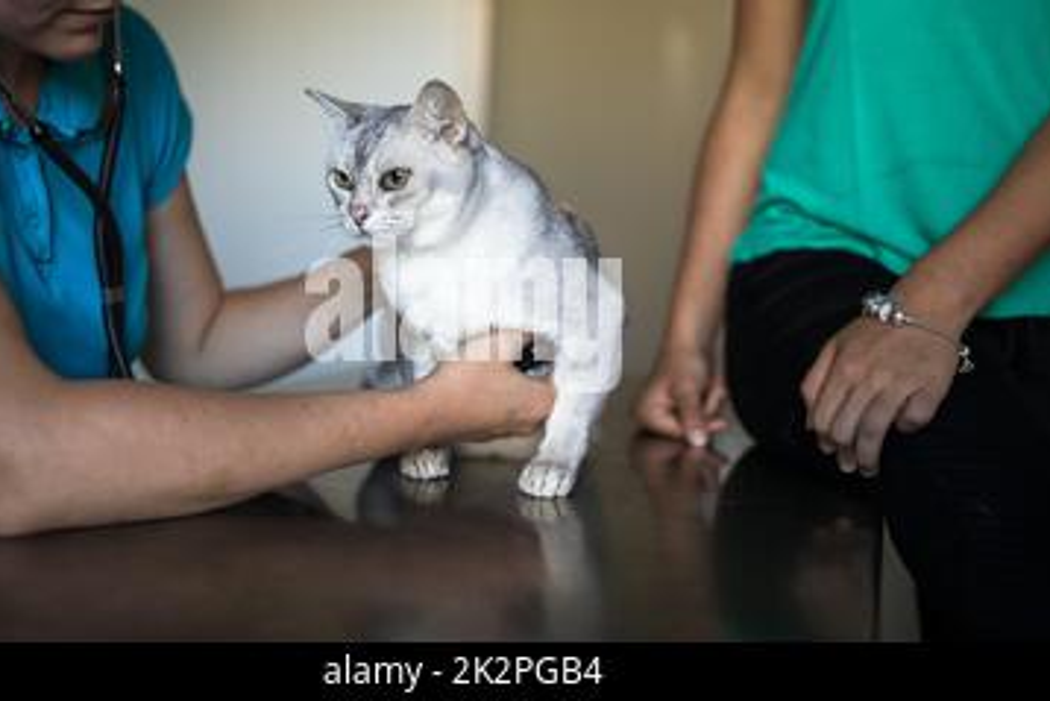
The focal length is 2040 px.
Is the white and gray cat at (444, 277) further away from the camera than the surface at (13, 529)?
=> yes
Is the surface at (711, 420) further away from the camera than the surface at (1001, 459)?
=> yes
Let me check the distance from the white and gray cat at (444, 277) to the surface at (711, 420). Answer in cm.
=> 25.5
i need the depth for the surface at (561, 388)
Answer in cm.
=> 118.6
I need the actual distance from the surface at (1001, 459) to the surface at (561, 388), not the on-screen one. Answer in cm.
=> 25.5
